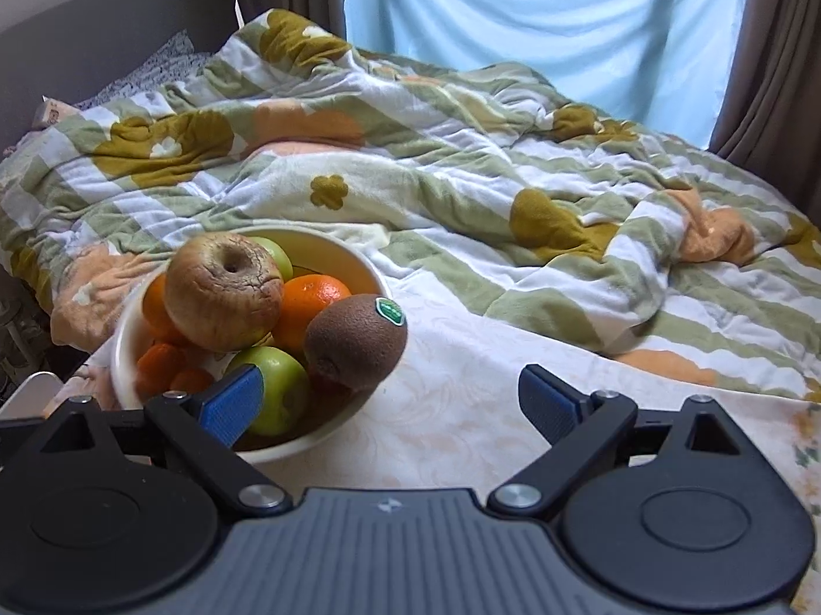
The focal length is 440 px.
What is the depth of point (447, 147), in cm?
78.9
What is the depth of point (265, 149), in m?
0.789
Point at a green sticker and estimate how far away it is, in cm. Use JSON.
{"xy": [387, 309], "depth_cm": 23.0}
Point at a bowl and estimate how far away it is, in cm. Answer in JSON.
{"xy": [312, 251], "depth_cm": 32.8}
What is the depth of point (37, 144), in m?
0.686
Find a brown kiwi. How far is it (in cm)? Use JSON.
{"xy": [354, 344], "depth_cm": 21.8}
